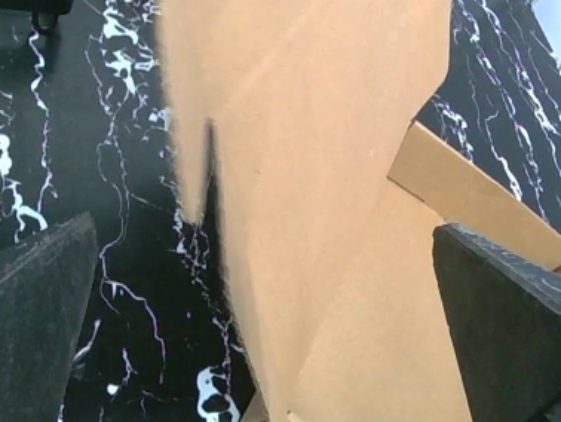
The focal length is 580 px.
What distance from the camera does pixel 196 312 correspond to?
37.0 centimetres

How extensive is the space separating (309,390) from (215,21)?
279 mm

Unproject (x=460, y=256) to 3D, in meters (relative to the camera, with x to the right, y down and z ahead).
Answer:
(0.038, 0.009, 0.124)

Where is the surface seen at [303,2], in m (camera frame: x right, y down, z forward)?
(0.009, -0.081, 0.218)

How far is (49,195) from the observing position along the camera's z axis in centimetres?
35.6

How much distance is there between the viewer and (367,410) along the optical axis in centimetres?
39.6

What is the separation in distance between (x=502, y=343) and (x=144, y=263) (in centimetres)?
29.1

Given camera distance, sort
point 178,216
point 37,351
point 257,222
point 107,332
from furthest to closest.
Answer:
point 178,216
point 107,332
point 257,222
point 37,351

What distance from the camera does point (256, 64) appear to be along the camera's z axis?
0.193 metres

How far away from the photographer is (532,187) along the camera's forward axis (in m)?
0.609

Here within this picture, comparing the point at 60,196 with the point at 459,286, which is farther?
the point at 60,196

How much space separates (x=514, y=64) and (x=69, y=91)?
554 mm

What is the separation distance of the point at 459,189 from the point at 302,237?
0.263 metres

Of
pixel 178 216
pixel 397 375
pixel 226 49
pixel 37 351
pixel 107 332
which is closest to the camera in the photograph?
pixel 37 351

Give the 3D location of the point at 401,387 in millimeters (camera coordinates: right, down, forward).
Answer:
(85, 123, 418)

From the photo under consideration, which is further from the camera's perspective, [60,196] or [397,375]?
[397,375]

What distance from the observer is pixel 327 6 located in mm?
241

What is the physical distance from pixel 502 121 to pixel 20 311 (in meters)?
0.623

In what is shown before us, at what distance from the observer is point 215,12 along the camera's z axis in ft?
0.535

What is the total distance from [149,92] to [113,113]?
36mm

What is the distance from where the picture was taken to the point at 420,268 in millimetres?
476

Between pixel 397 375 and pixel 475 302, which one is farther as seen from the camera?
pixel 397 375

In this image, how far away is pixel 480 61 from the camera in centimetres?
67.5
